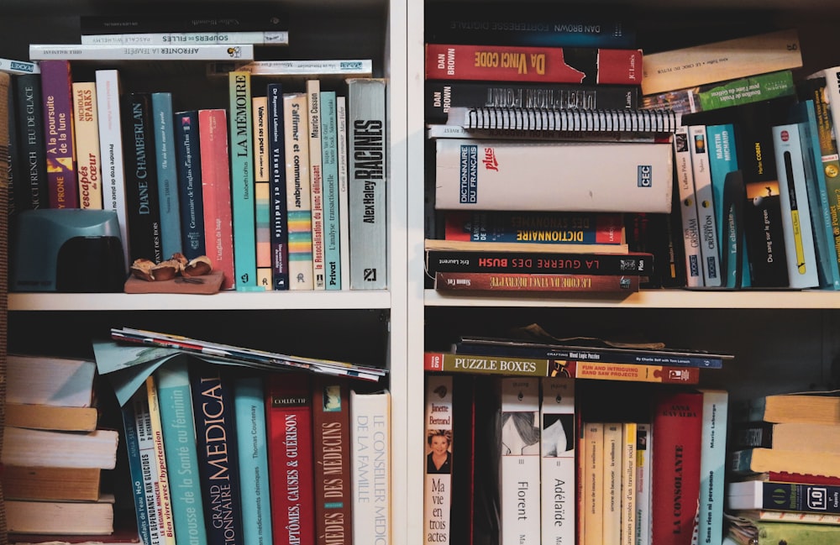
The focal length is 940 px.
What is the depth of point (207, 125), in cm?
98.6
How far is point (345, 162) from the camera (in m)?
0.989
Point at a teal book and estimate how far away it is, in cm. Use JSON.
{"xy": [243, 180], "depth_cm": 98.8}
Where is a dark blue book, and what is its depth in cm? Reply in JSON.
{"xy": [278, 189], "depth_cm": 98.9}
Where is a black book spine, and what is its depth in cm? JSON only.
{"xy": [537, 263], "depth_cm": 96.1}
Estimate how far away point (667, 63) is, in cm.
103.1
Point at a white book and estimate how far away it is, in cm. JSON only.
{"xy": [553, 175], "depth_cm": 95.5}
